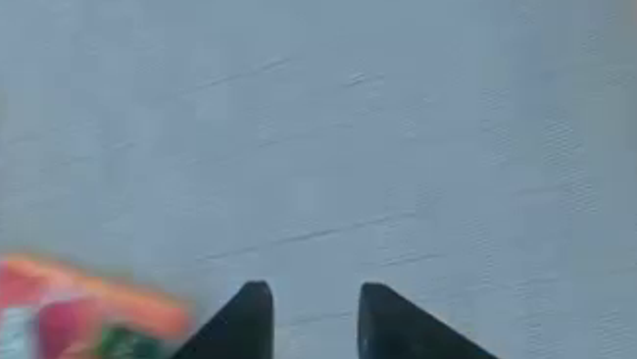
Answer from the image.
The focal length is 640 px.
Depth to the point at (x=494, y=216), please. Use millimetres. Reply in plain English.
From the viewpoint of this photo, the point at (x=494, y=216) is 174 millimetres away.
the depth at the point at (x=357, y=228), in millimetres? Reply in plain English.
The z-distance from the camera to the point at (x=357, y=228) is 182 millimetres.
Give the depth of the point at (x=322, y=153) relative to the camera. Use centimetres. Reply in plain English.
The point at (x=322, y=153) is at a depth of 18.9 centimetres.
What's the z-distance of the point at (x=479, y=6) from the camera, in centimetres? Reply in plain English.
The point at (x=479, y=6) appears at a camera distance of 18.9 centimetres.
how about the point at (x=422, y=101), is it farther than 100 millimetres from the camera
Yes
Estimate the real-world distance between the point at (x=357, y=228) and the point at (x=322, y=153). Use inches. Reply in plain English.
The estimated distance from the point at (x=322, y=153) to the point at (x=357, y=228) is 1.0 inches.
